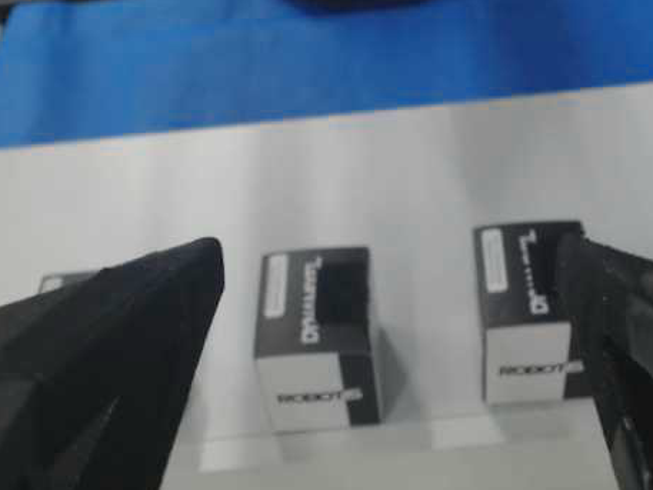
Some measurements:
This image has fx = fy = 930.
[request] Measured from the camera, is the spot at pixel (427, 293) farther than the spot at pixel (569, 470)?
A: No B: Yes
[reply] B
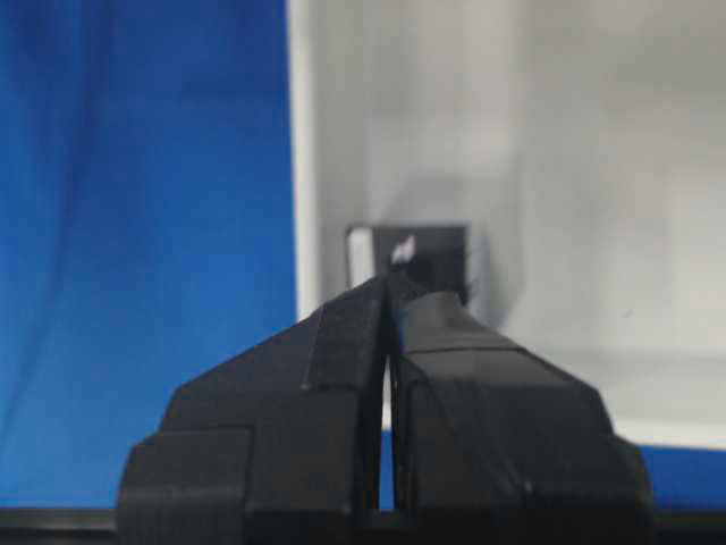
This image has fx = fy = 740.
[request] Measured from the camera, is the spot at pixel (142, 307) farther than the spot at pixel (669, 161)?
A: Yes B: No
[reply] A
